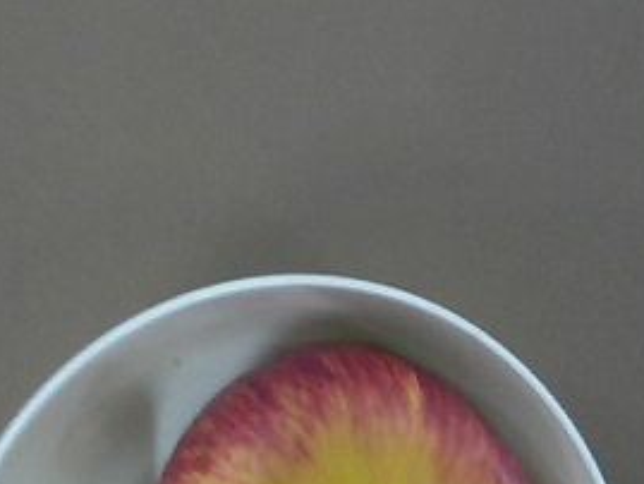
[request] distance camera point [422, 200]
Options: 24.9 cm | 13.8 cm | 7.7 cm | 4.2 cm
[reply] 24.9 cm
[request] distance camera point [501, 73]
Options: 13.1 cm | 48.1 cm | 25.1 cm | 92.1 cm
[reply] 25.1 cm
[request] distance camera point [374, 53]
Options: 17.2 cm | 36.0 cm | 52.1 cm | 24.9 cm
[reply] 24.9 cm
